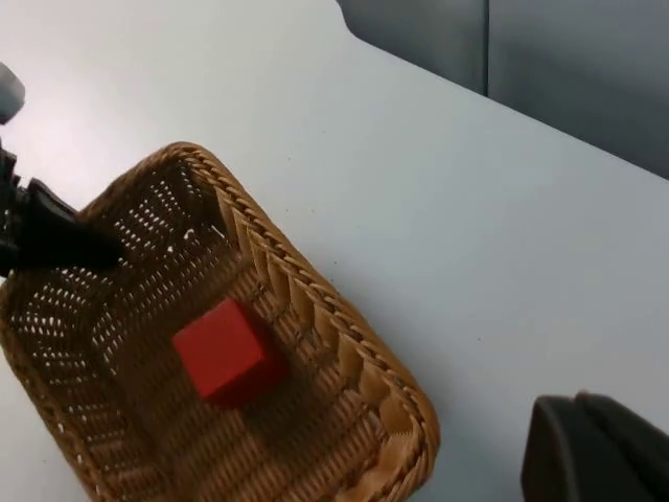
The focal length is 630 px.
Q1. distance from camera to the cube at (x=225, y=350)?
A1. 42 cm

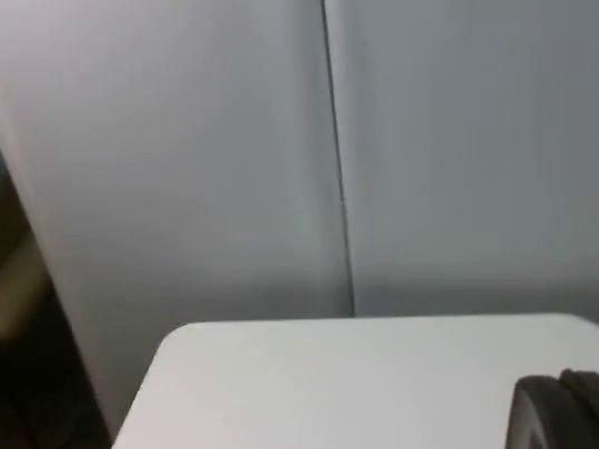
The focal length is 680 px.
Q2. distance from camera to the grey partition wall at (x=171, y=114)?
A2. 75 cm

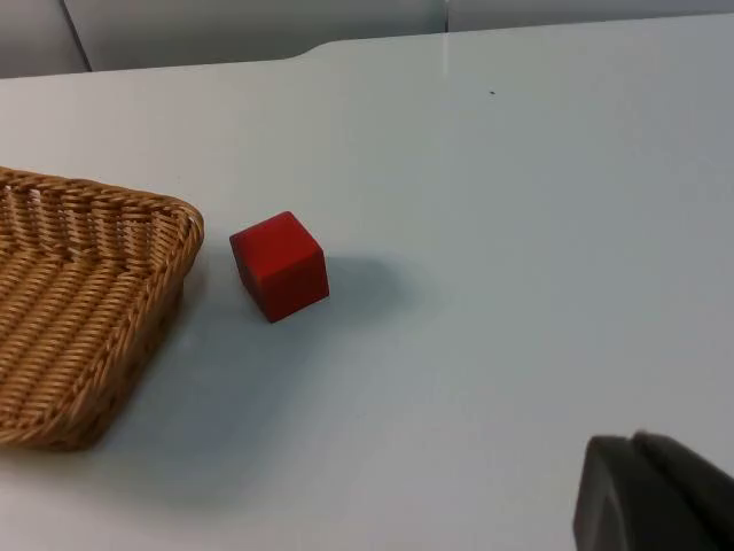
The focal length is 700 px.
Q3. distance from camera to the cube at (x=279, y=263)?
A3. 47 cm

